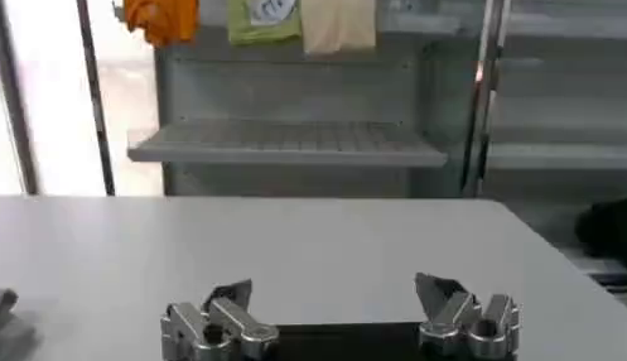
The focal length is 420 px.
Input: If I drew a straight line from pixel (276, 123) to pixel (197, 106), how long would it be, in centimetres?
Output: about 28.9 cm
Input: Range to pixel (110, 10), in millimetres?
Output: about 1616 mm
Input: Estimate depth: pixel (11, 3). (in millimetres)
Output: about 1645 mm
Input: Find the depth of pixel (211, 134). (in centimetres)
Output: about 133.9 cm
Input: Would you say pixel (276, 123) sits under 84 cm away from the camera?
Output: nope
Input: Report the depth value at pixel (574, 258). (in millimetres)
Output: about 1315 mm
